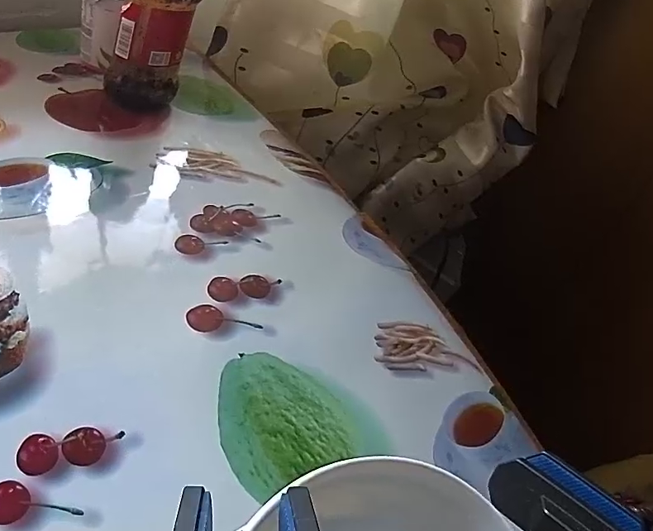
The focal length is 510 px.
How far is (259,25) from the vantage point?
0.540 metres

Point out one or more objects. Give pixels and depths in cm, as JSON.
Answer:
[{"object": "white tub", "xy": [102, 14], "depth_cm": 38.9}, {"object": "red-lidded jar", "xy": [158, 31], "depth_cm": 35.8}, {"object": "table", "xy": [96, 233], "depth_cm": 27.7}]

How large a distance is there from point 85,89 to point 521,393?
0.960 m

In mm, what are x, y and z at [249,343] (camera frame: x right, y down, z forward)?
(-41, 41, 264)

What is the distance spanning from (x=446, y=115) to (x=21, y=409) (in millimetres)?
593

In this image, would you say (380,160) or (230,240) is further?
(380,160)

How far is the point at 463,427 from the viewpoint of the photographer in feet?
0.942

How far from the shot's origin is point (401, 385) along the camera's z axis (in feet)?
0.950

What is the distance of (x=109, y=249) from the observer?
272 mm

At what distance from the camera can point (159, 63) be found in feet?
1.241

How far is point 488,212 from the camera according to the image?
1.015m

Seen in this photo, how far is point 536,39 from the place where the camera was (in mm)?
477

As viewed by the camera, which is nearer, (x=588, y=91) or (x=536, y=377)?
(x=588, y=91)

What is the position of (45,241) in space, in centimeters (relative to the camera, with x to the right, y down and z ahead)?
(-15.6, -2.0, 25.7)

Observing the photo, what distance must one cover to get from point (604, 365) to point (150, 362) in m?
0.907

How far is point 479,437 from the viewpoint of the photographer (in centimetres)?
28.8

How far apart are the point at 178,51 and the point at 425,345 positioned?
0.983 ft

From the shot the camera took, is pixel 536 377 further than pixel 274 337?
Yes
